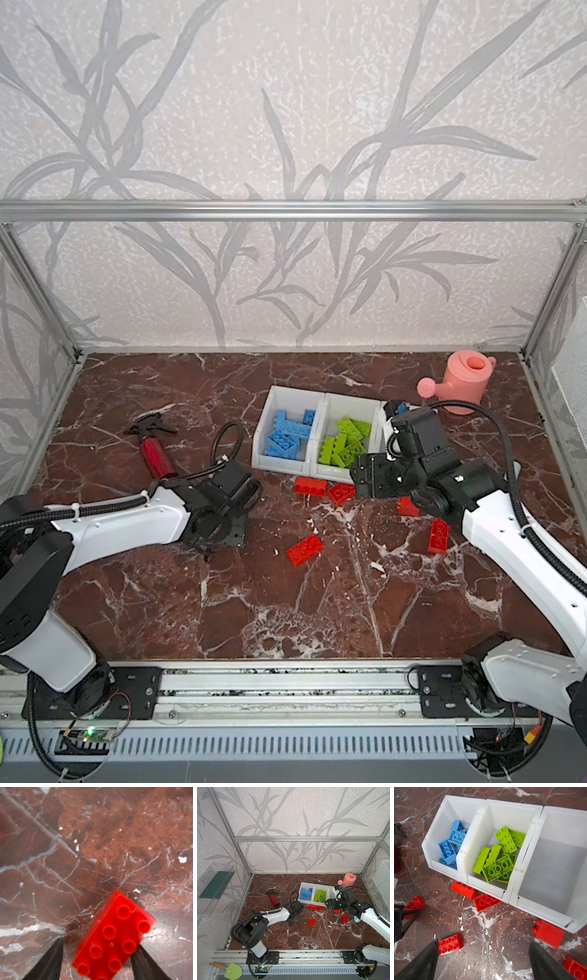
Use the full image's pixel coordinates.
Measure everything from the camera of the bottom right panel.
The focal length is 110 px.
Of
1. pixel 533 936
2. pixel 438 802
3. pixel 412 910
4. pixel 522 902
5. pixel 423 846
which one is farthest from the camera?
pixel 438 802

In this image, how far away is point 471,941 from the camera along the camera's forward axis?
261mm

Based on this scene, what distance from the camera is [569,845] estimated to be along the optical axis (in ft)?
0.850

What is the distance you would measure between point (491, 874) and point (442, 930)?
0.640 feet

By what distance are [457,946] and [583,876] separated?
0.972 feet

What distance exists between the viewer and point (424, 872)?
33.8cm

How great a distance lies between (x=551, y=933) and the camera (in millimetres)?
205

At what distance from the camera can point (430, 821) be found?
381 mm

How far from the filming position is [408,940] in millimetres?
299

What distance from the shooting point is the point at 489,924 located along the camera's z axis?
26.2 centimetres

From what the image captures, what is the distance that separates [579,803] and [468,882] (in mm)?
316

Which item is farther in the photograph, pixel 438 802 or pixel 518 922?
pixel 438 802

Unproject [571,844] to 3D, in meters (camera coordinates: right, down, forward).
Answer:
(0.179, -0.080, 0.258)

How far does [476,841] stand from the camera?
0.244m

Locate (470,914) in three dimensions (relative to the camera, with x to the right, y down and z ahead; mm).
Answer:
(-53, 76, 277)

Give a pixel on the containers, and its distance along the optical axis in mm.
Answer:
(538, 812), 209 mm

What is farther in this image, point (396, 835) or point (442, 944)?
point (396, 835)

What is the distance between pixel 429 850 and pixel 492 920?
9.18 inches
